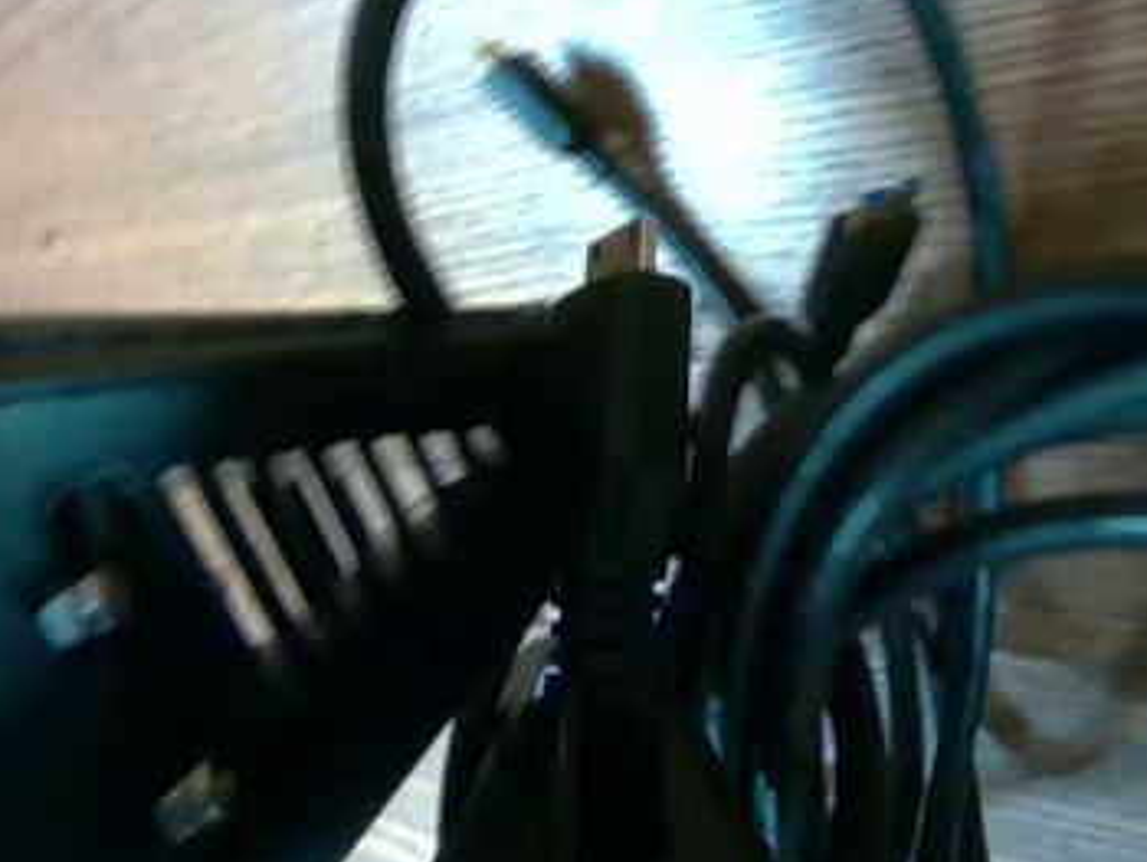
What would you say the width of the plug at [866, 247] is? Tell me briefly.
Probably around 13 mm.
Along whichever side is longest, how long is the plug at [866, 247]? Tell me briefly.
It comes to about 28 mm.
